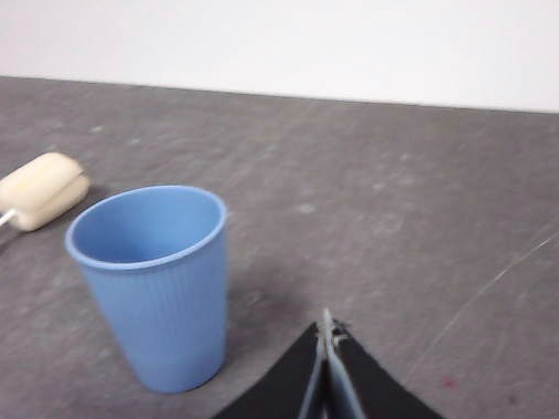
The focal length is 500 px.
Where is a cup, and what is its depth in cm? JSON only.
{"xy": [157, 283], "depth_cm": 25.3}
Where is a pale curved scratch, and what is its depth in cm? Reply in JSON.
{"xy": [506, 270], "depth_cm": 40.4}
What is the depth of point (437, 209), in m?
0.486
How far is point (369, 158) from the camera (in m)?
0.583
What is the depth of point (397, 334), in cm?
34.6
